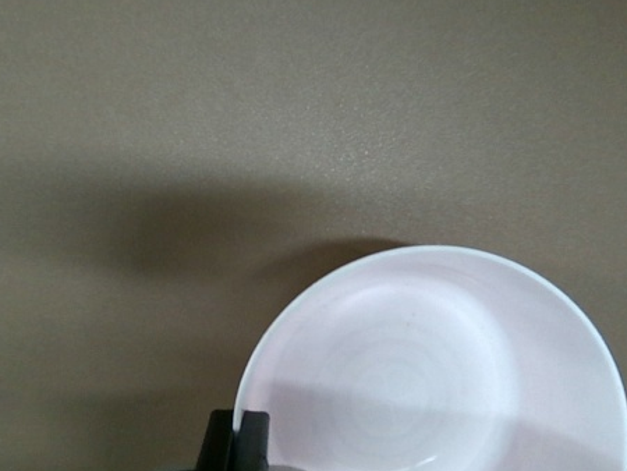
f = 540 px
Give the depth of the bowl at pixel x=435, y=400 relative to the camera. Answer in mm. 187 mm
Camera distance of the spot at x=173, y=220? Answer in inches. 7.0 in
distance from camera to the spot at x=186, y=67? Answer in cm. 17.2 cm
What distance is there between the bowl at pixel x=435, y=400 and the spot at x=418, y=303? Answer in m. 0.035 m
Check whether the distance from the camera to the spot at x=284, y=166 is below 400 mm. Yes
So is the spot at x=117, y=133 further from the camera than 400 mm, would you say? No
